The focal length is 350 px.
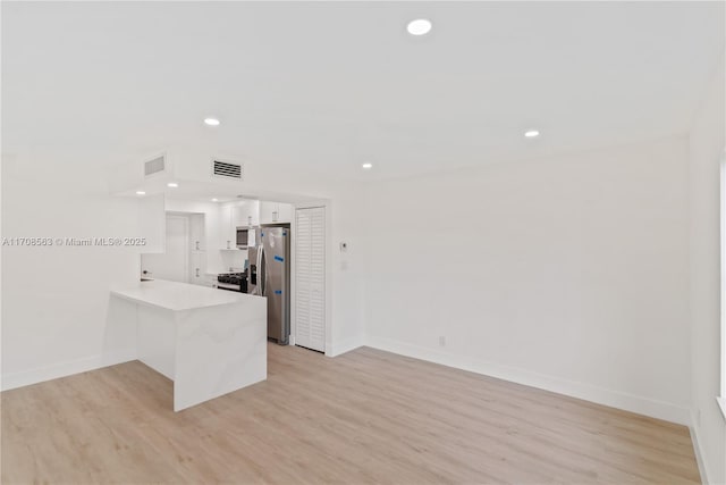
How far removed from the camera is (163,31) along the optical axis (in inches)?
57.0

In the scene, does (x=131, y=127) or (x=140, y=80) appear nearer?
(x=140, y=80)

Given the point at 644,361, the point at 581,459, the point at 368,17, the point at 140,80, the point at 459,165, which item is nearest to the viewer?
the point at 368,17

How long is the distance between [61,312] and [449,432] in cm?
435

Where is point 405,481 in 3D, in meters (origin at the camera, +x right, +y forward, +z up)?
(0.27, 2.20, -1.51)

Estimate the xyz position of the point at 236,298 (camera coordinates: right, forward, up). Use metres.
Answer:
(-1.40, 3.82, -0.61)

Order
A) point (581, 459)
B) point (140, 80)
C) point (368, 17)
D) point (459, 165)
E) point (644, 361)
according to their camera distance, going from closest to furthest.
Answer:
point (368, 17), point (140, 80), point (581, 459), point (644, 361), point (459, 165)

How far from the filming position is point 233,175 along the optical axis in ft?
11.1

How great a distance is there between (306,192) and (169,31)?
275 centimetres

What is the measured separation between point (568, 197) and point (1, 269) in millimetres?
5842

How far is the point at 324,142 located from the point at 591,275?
2760 millimetres

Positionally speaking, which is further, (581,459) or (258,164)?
(258,164)

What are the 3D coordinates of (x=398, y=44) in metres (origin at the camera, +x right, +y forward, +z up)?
(0.16, 1.56, 0.89)

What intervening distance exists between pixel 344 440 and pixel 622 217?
3045 millimetres

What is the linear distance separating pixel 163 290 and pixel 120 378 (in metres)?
1.06

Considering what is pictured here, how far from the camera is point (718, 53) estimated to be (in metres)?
1.64

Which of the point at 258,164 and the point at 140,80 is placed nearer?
the point at 140,80

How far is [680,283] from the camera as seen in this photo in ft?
9.30

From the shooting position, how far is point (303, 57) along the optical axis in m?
1.65

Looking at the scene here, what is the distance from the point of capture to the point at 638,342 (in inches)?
118

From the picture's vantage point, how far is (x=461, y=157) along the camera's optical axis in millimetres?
3605

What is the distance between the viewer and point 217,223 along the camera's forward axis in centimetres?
653

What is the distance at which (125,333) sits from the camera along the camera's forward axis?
4.40m
